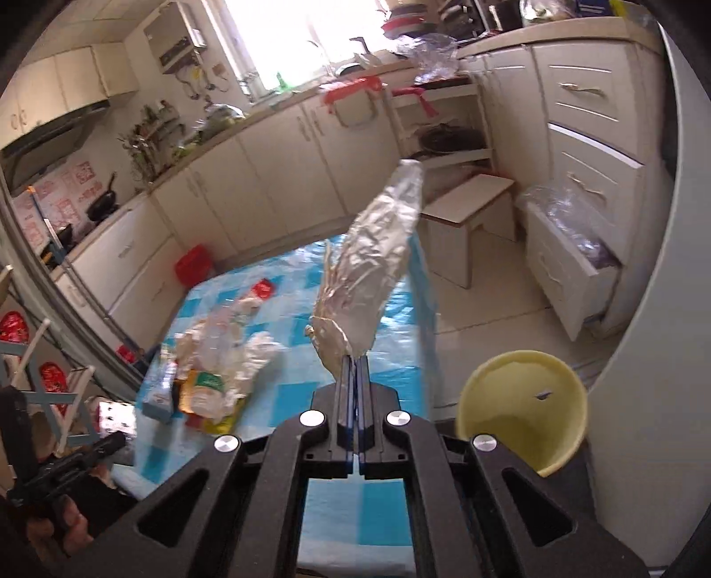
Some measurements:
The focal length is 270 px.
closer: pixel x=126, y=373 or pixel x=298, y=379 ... pixel x=298, y=379
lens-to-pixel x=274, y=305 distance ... 17.1 inches
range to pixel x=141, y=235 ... 47.7 inches
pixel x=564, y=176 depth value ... 19.5 inches
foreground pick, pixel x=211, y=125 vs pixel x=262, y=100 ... pixel x=211, y=125
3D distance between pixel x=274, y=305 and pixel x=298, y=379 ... 6.5 inches
